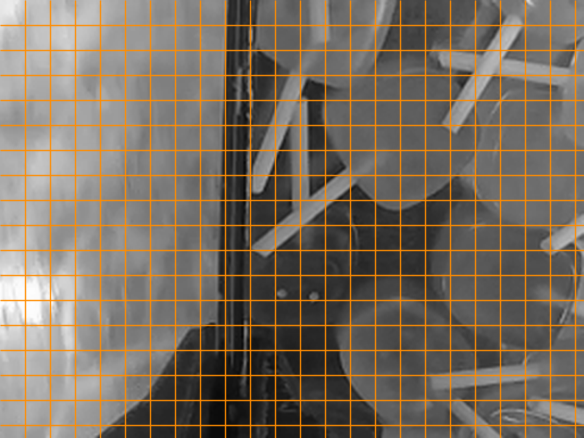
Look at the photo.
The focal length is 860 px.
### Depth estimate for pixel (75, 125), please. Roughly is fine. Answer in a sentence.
Pixel (75, 125) has a depth from the camera of 148 millimeters.

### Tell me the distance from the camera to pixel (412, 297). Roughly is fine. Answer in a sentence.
The distance from the camera to pixel (412, 297) is 153 millimeters.

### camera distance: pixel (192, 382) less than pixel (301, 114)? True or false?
true

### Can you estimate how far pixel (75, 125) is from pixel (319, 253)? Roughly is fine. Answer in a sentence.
From pixel (319, 253) to pixel (75, 125) it is 48 millimeters.

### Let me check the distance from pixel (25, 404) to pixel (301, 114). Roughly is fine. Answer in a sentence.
Pixel (25, 404) and pixel (301, 114) are 78 millimeters apart.

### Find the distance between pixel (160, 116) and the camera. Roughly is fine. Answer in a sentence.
From where the picture was taken, pixel (160, 116) is about 150 millimeters away.

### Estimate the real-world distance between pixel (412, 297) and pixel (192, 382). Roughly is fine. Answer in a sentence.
Between pixel (412, 297) and pixel (192, 382), the distance is 52 millimeters.

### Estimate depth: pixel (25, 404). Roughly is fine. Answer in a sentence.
Along the camera's viewing axis, pixel (25, 404) is 163 millimeters out.

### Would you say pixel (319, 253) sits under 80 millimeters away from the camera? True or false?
false

